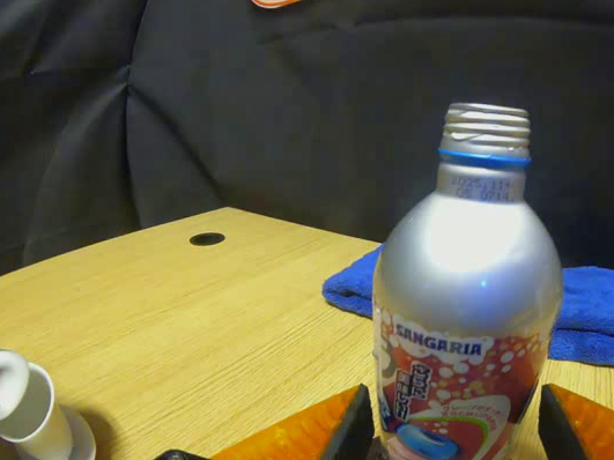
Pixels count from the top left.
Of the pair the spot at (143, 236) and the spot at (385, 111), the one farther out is the spot at (143, 236).
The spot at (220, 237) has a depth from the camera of 553mm.
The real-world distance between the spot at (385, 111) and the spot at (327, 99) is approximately 91mm.
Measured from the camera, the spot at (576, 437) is 75mm away.
